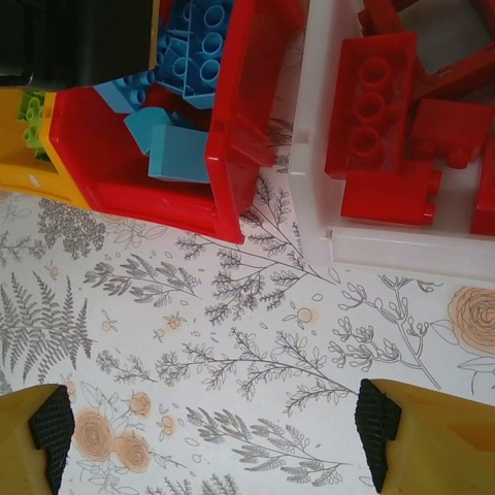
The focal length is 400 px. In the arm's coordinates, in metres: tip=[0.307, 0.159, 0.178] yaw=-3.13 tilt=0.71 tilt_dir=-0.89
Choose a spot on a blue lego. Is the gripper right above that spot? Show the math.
Blue lego: pixel (177, 146)
Where the gripper would land: (342, 328)
Gap right in the picture ≈ -0.081 m
Gap up in the picture ≈ 0.111 m
Picture right, in the arm's axes = (cos(yaw), sin(yaw)) = (cos(-3.13), sin(-3.13)) = (-1.000, -0.012)
Picture up, in the arm's axes = (-sin(yaw), cos(yaw)) = (0.012, -1.000)
Move = gap right × picture right + gap up × picture up = -0.081 × (-1.000, -0.012) + 0.111 × (0.012, -1.000) = (0.082, -0.110) m
Target = tip + move = (0.307, 0.159) + (0.082, -0.110) = (0.389, 0.049) m
Length of the move = √(0.082² + (-0.110)²) = 0.137 m
Lined up (within 0.02 m)? 0.137 ≥ 0.02, so no
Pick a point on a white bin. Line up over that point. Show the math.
White bin: pixel (443, 250)
Where the gripper would land: (342, 328)
Gap right in the picture ≈ 0.054 m
Gap up in the picture ≈ 0.040 m
Picture right, in the arm's axes = (cos(yaw), sin(yaw)) = (cos(-3.13), sin(-3.13)) = (-1.000, -0.012)
Picture up, in the arm's axes = (-sin(yaw), cos(yaw)) = (0.012, -1.000)
Move = gap right × picture right + gap up × picture up = 0.054 × (-1.000, -0.012) + 0.040 × (0.012, -1.000) = (-0.054, -0.041) m
Target = tip + move = (0.307, 0.159) + (-0.054, -0.041) = (0.253, 0.118) m
Length of the move = √((-0.054)² + (-0.041)²) = 0.068 m
Lined up before moving (within 0.02 m)? 0.068 ≥ 0.02, so no
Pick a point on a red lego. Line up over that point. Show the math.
Red lego: pixel (376, 66)
Where the gripper would land: (342, 328)
Gap right in the picture ≈ 0.032 m
Gap up in the picture ≈ 0.126 m
Picture right, in the arm's axes = (cos(yaw), sin(yaw)) = (cos(-3.13), sin(-3.13)) = (-1.000, -0.012)
Picture up, in the arm's axes = (-sin(yaw), cos(yaw)) = (0.012, -1.000)
Move = gap right × picture right + gap up × picture up = 0.032 × (-1.000, -0.012) + 0.126 × (0.012, -1.000) = (-0.030, -0.126) m
Target = tip + move = (0.307, 0.159) + (-0.030, -0.126) = (0.277, 0.033) m
Length of the move = √((-0.030)² + (-0.126)²) = 0.130 m
Lined up before moving (within 0.02 m)? 0.130 ≥ 0.02, so no
